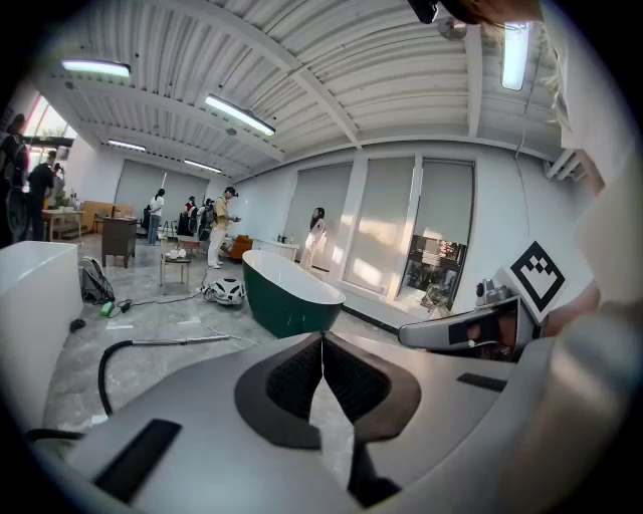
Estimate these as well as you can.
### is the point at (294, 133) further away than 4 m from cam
no

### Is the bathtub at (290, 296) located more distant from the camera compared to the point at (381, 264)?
no

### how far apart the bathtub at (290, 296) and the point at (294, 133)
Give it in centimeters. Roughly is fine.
303 cm

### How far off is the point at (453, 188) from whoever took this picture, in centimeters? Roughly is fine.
160 cm

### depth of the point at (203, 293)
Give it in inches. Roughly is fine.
60 in

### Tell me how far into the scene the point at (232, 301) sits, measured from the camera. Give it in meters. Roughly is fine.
1.45 m

